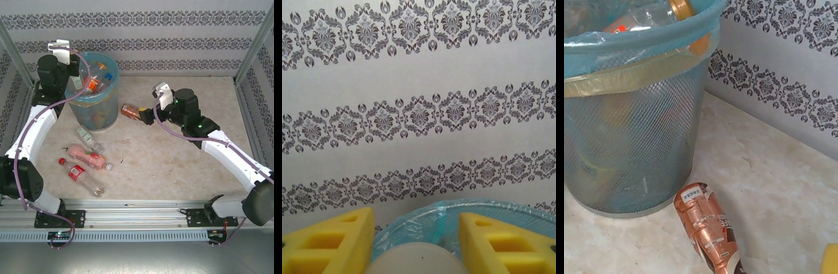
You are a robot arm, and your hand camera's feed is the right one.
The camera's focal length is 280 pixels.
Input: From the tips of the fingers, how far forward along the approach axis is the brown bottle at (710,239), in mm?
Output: Around 194mm forward.
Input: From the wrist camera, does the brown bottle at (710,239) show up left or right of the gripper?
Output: Should be right.
